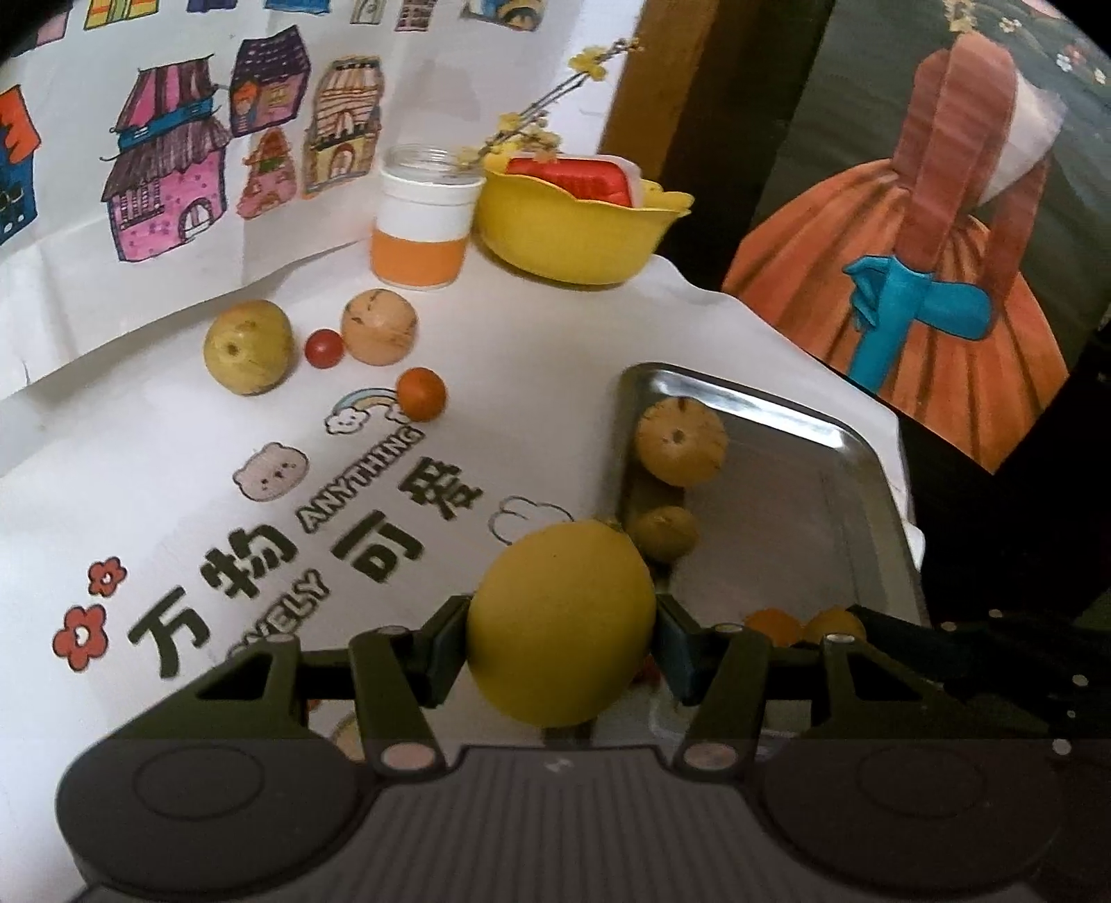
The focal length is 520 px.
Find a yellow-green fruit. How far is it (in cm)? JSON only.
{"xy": [561, 615], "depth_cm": 12.3}
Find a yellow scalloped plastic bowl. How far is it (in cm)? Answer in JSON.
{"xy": [549, 233], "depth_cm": 38.8}
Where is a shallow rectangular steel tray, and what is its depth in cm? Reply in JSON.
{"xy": [800, 525], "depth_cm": 29.0}
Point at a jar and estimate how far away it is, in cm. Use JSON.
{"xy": [425, 211], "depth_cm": 33.2}
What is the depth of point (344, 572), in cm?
20.0
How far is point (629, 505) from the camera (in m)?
0.27
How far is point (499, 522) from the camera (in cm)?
24.2
